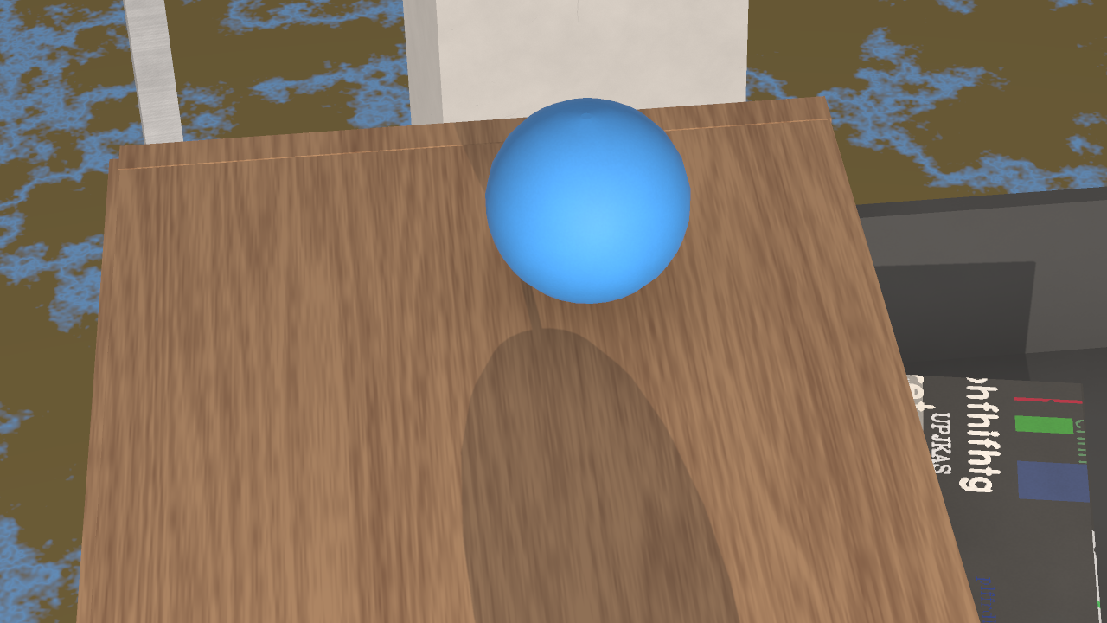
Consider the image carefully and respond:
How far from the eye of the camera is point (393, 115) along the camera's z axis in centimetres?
283.5

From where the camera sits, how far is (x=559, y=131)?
0.83 meters

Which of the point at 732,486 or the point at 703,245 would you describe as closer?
the point at 732,486

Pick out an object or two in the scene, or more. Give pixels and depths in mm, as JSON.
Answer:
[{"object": "ball", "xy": [587, 201], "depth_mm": 818}]

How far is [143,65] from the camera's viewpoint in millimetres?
2303

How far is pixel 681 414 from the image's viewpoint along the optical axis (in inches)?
32.28

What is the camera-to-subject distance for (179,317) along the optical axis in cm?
86.3

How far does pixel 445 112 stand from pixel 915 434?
1424 mm

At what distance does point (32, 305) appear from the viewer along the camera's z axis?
2.60 metres

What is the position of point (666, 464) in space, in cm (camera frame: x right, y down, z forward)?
(3.5, 4.7, 80.2)

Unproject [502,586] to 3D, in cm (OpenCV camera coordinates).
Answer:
(-1.5, 8.0, 76.4)

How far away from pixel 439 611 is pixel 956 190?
201.3 cm

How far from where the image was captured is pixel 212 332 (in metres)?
0.86

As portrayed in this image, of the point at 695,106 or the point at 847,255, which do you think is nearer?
the point at 847,255

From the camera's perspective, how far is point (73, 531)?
2344 mm

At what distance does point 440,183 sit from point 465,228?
2.8 cm

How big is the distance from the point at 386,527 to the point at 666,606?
0.09 meters
